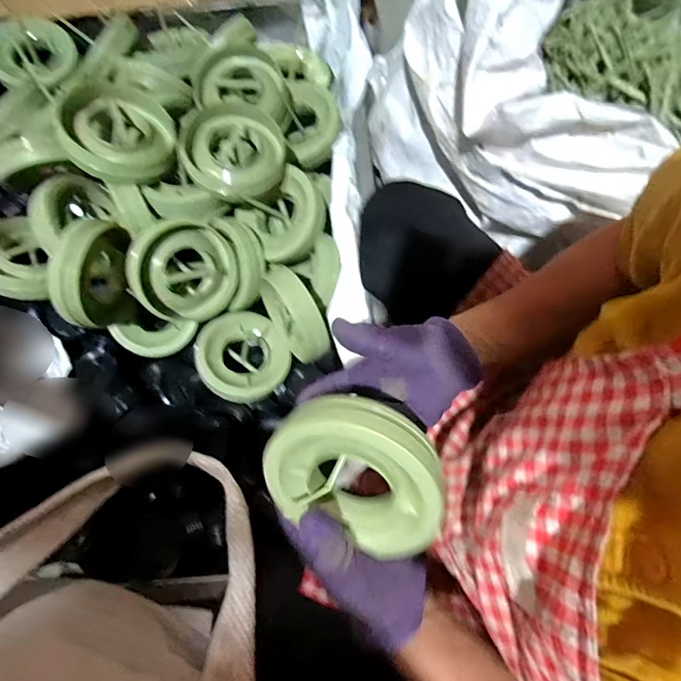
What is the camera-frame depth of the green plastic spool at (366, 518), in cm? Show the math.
Edges: (264, 476), (443, 476)
Real span across the line of sight ~ 13.6 cm
Span in pixels = 443 - 264 = 179 px
Focal length ~ 420 px
Depth = focal length * real span / span in pixels = 420 * 13.6 / 179 = 31.9 cm
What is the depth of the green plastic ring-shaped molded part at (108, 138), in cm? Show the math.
Edges: (54, 130), (176, 130)
Real span across the line of sight ~ 15.5 cm
Span in pixels = 176 - 54 = 122 px
Depth = focal length * real span / span in pixels = 420 * 15.5 / 122 = 53.4 cm
